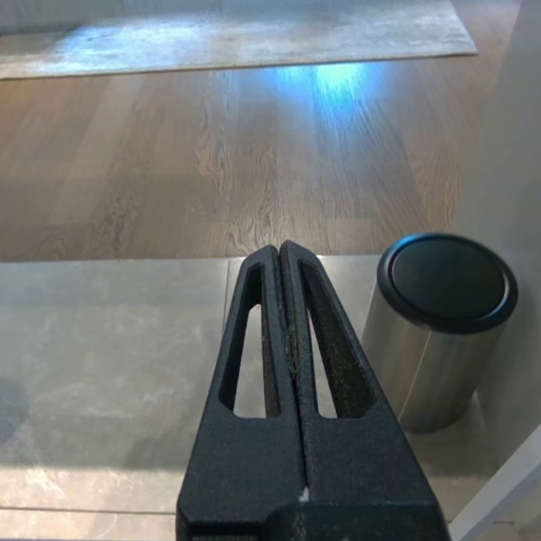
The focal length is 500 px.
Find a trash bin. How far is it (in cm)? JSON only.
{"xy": [442, 304], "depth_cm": 71.7}
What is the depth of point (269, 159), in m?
1.460
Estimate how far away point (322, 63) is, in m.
1.825
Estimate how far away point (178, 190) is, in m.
1.396
